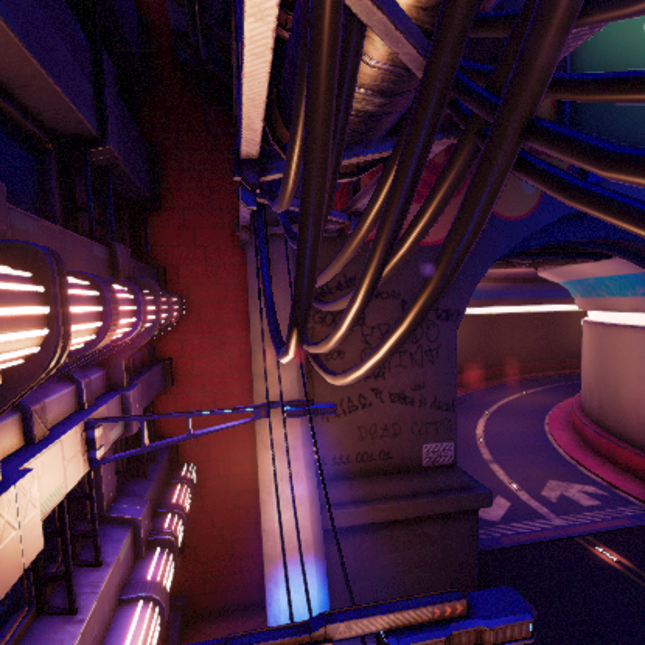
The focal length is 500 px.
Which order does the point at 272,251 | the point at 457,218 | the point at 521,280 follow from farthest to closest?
the point at 521,280, the point at 272,251, the point at 457,218

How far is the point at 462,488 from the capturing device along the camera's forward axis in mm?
12930

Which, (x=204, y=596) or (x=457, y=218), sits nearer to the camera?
(x=457, y=218)

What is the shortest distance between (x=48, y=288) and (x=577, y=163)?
3728 mm

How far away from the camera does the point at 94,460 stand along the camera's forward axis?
6.58 m

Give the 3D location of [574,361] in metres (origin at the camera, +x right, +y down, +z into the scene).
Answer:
(32.62, 5.12, 60.94)

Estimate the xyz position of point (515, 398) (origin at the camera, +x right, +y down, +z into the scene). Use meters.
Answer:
(18.29, 7.28, 44.86)

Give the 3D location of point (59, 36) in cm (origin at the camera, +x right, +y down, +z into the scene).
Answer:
(-318, -348, 685)

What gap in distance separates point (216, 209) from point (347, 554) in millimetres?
9848

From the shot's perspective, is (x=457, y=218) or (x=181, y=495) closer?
(x=457, y=218)

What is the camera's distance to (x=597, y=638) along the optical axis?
12280 millimetres

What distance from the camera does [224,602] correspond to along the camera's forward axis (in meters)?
14.5

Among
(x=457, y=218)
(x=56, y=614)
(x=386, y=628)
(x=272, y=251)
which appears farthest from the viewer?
(x=272, y=251)

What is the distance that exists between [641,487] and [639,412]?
395 cm

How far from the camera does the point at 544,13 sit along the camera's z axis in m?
2.07

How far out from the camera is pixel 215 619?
1425 cm

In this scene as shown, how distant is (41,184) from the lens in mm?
7883

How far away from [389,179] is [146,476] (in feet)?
30.3

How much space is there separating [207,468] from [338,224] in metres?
8.53

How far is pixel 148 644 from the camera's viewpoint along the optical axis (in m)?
6.68

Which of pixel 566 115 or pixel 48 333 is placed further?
pixel 566 115

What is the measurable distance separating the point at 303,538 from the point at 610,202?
883 cm

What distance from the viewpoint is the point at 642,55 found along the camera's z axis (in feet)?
43.2
